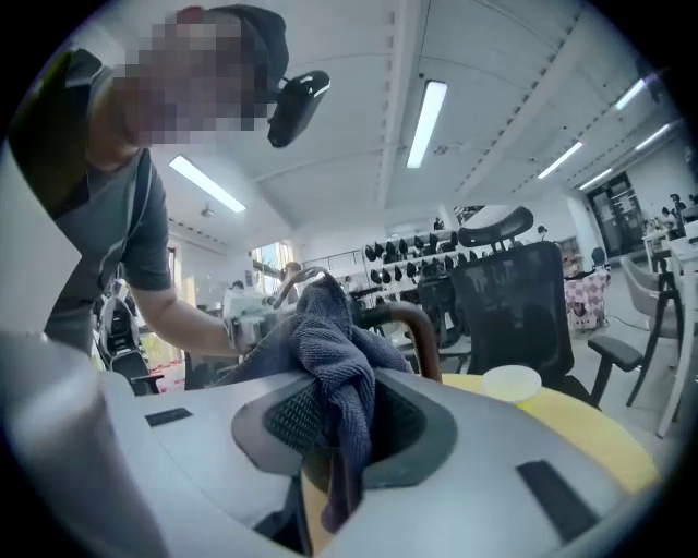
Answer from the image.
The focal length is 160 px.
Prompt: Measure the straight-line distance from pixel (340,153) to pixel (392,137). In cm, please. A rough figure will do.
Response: about 72 centimetres

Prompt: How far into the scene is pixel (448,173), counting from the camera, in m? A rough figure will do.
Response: about 2.48 metres

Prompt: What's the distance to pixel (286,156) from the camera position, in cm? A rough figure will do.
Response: about 175 centimetres

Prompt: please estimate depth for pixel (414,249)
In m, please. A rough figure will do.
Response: about 2.83 metres

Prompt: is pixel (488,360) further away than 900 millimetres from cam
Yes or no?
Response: no

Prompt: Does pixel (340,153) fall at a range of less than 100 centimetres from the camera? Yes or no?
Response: no

